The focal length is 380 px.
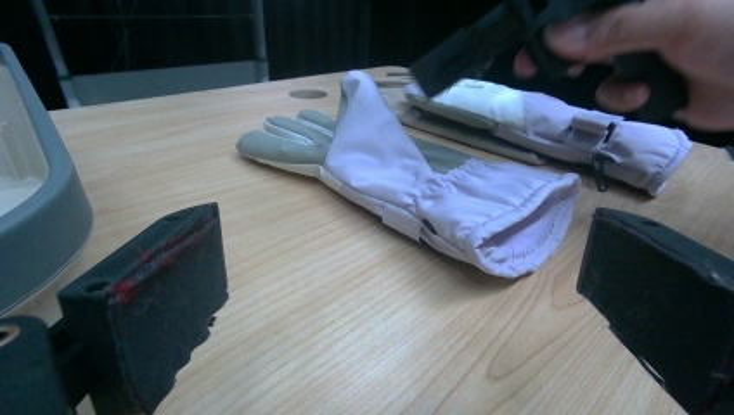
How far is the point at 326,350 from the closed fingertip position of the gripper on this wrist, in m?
0.07

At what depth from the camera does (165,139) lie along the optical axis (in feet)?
1.11

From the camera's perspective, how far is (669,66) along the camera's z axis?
19.8 centimetres

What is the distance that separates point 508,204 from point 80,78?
4.189 ft

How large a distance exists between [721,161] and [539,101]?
0.646 feet

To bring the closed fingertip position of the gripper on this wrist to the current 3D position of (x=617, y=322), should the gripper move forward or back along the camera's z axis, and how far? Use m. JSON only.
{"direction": "back", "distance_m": 0.034}

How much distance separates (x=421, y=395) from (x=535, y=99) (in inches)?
11.41

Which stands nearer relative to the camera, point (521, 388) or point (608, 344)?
point (521, 388)

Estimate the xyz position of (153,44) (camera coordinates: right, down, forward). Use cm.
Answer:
(-64.5, -49.6, 113.1)

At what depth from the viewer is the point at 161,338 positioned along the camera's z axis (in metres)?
0.07

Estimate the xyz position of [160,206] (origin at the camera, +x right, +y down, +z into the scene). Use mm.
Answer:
(-133, 0, 242)

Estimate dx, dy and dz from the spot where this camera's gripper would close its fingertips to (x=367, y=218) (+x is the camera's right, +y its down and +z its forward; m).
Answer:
(-0.009, 0.001, 0.132)

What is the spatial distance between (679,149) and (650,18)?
154mm

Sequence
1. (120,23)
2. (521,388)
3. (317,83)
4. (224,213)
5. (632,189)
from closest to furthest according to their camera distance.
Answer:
(521,388)
(224,213)
(632,189)
(317,83)
(120,23)

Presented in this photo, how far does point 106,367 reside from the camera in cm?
5.7

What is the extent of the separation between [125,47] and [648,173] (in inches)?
52.01

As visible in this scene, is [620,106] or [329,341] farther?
[620,106]

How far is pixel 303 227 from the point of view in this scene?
9.07 inches

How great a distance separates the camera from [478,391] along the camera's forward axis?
14.2 centimetres

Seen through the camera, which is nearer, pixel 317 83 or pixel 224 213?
pixel 224 213

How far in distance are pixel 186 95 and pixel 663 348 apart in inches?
20.07

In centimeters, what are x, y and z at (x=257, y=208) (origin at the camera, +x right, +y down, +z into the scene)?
(-7.1, 0.1, 24.6)

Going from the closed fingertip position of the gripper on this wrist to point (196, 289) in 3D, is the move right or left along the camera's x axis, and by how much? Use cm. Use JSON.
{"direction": "left", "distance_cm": 4.5}

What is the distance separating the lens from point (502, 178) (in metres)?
0.22

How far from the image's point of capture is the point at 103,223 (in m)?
0.22

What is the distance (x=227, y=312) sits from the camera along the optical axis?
0.17 metres

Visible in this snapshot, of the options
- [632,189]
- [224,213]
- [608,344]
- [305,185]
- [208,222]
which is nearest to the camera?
[208,222]
